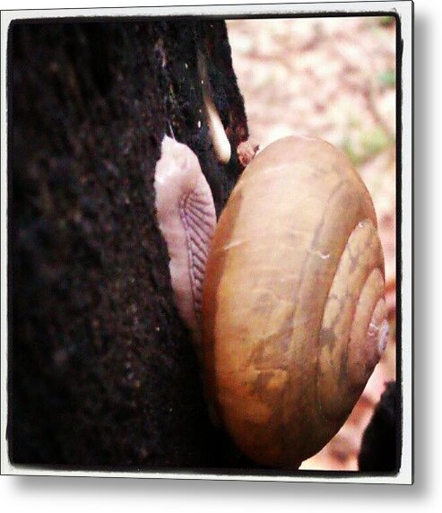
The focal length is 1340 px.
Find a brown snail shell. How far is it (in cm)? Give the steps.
Pixel: (294, 301)
Edges: (278, 465), (307, 140)
Size in pixels = √((307 − 278)² + (465 − 140)²) = 326 px
True size ≈ 2.9 cm
Distance from the camera = focal length × true size / size in pixels = 1340 × 2.9 / 326 = 11.9 cm
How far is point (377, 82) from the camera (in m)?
0.122
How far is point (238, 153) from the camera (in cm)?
12.3
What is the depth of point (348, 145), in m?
0.123
